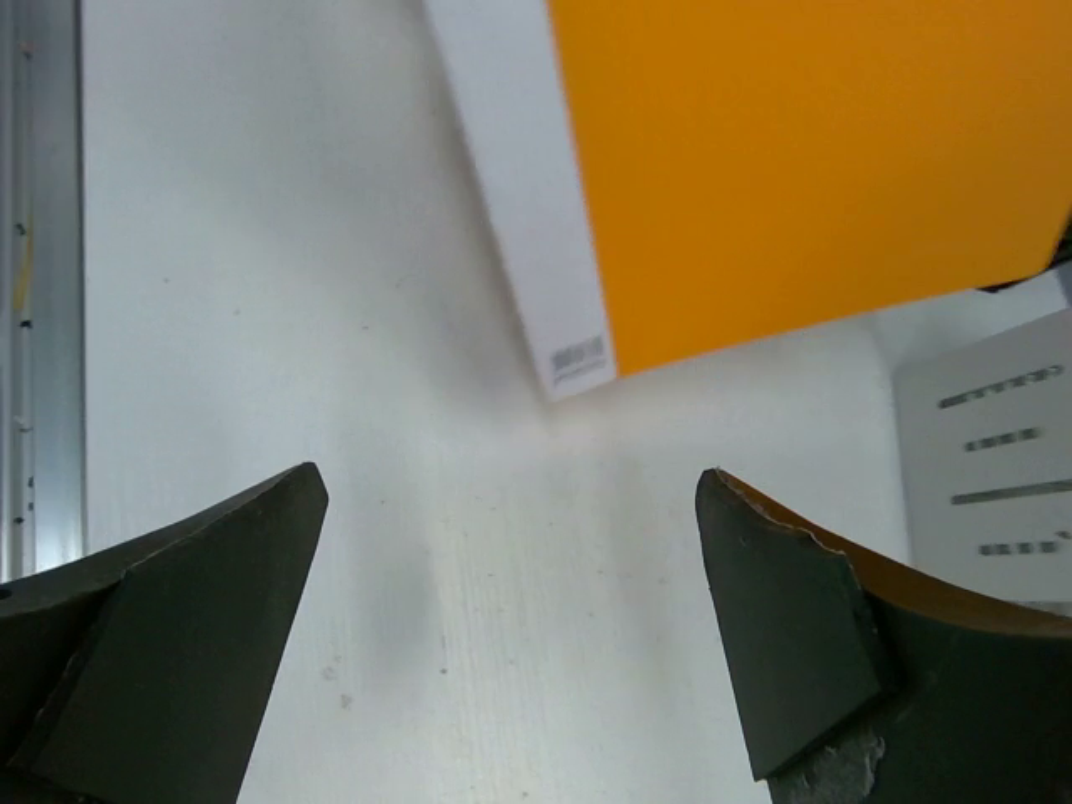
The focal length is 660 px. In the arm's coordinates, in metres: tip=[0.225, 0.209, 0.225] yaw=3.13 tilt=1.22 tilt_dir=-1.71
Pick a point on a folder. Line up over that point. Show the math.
Folder: pixel (806, 168)
Going straight down, the gripper lands at: (393, 557)
Error right in the picture ≈ 0.119 m
Error up in the picture ≈ 0.132 m
Picture right, in the arm's axes = (cos(yaw), sin(yaw)) = (cos(3.13), sin(3.13)) = (-1.000, 0.012)
Picture up, in the arm's axes = (-sin(yaw), cos(yaw)) = (-0.012, -1.000)
Move = error right × picture right + error up × picture up = 0.119 × (-1.000, 0.012) + 0.132 × (-0.012, -1.000) = (-0.121, -0.131) m
Target = tip + move = (0.225, 0.209) + (-0.121, -0.131) = (0.104, 0.078) m
Length of the move = √((-0.121)² + (-0.131)²) = 0.178 m
Lined up before the move (within 0.02 m)? 0.178 ≥ 0.02, so no
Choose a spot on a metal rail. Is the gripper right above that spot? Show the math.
Metal rail: pixel (41, 285)
Going straight down, the gripper lands at: (393, 557)
Error right in the picture ≈ -0.186 m
Error up in the picture ≈ 0.130 m
Picture right, in the arm's axes = (cos(yaw), sin(yaw)) = (cos(3.13), sin(3.13)) = (-1.000, 0.012)
Picture up, in the arm's axes = (-sin(yaw), cos(yaw)) = (-0.012, -1.000)
Move = error right × picture right + error up × picture up = -0.186 × (-1.000, 0.012) + 0.130 × (-0.012, -1.000) = (0.184, -0.132) m
Target = tip + move = (0.225, 0.209) + (0.184, -0.132) = (0.409, 0.077) m
Length of the move = √(0.184² + (-0.132)²) = 0.226 m
Lined up (within 0.02 m)? 0.226 ≥ 0.02, so no
